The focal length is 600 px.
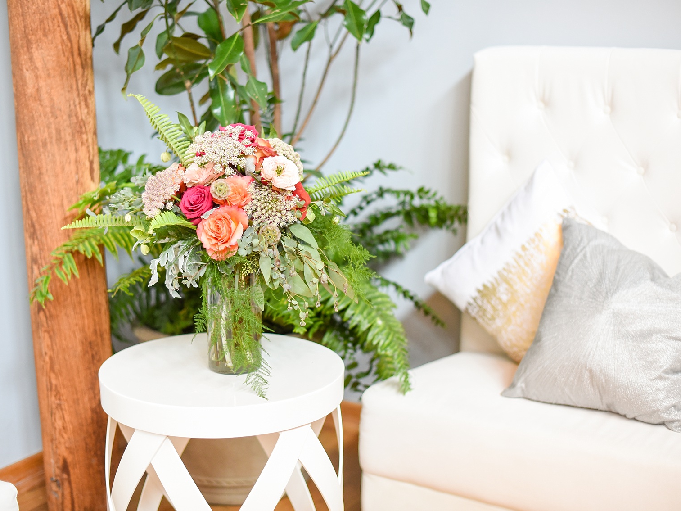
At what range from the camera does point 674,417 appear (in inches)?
47.1

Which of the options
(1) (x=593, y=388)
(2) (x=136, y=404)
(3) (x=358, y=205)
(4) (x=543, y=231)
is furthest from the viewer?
(3) (x=358, y=205)

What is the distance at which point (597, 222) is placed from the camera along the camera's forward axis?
5.26ft

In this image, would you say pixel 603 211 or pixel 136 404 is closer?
pixel 136 404

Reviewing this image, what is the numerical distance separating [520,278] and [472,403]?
0.36 meters

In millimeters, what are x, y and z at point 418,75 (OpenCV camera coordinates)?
(256, -587, 1956)

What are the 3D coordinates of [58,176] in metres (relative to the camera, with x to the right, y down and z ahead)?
(-0.68, -0.19, 1.43)

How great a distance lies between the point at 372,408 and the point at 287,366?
0.26 metres

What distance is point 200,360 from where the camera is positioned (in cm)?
130

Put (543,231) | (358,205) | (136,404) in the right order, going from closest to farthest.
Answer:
(136,404) < (543,231) < (358,205)

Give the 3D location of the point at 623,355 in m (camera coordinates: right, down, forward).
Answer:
(0.58, 0.20, 1.23)

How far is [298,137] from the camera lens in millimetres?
1902

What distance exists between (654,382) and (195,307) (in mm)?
1210

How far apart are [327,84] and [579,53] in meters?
0.87

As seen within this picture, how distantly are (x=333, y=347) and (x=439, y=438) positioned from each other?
0.45 meters

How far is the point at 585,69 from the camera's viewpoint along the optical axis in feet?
5.23

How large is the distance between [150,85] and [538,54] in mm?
1309

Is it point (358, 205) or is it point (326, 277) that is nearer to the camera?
point (326, 277)

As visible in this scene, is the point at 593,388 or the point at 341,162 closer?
the point at 593,388

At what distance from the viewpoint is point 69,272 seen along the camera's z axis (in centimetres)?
143

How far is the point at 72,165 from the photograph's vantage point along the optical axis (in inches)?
57.1

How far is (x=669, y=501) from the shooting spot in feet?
3.60

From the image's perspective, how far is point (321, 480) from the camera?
111 cm
